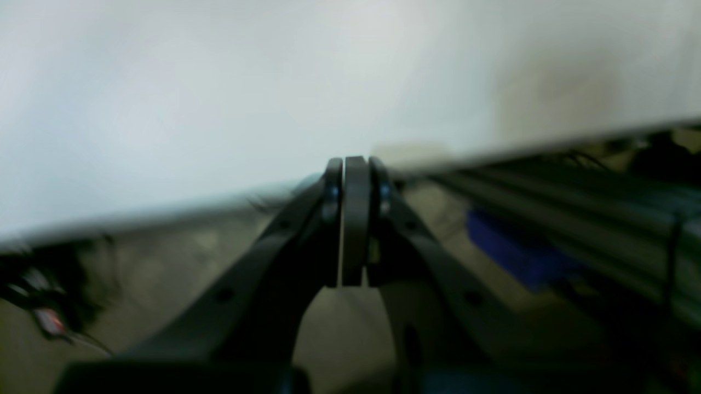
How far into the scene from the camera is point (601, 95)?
0.491 feet

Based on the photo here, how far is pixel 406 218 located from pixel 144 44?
0.411ft

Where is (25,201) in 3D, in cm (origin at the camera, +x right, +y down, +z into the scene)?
(-14.4, 0.1, 12.7)

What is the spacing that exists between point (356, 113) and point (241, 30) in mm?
58

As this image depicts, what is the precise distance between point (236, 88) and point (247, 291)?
0.10 metres

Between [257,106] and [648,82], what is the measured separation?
0.20m

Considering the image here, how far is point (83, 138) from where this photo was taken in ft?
0.41

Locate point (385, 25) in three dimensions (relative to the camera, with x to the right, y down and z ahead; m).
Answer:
(0.013, -0.076, 0.129)

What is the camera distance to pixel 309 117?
133 millimetres

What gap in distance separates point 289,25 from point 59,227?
136 millimetres

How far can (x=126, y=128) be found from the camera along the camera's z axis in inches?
4.93

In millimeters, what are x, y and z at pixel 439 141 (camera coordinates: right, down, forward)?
(40, -28, 143)

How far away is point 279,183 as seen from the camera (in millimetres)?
139

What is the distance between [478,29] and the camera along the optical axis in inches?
5.27

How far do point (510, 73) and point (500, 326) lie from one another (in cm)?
12.9

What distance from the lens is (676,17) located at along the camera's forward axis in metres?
0.14

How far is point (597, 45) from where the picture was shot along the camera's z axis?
0.14 meters

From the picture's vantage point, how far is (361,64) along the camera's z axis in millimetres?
131
